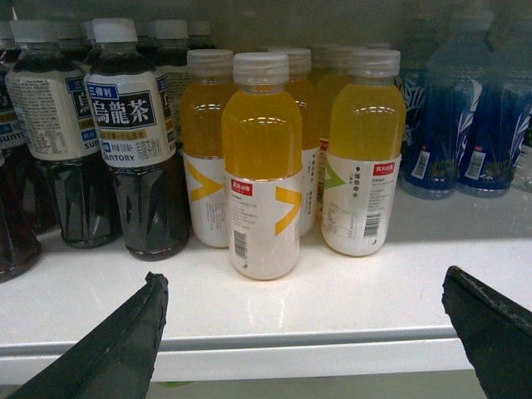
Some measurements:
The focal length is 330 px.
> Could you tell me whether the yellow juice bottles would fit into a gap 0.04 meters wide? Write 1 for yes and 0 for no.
0
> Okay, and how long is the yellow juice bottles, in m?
0.181 meters
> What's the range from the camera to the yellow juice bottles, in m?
0.244 meters
